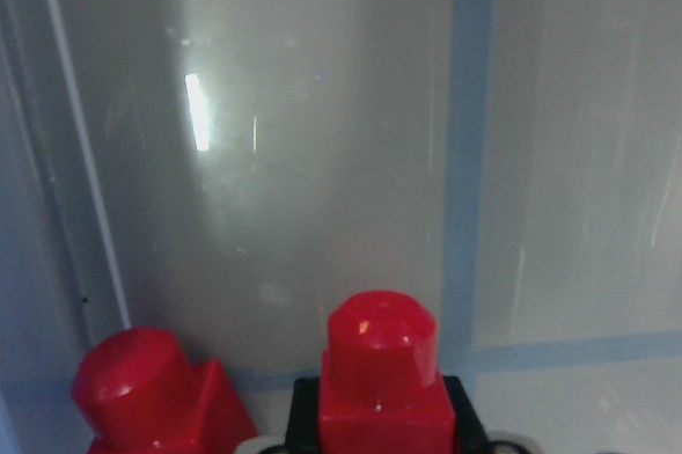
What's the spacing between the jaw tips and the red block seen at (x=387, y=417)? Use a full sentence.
From the end effector fingertips to the red block seen at (x=387, y=417) it is 44 mm.
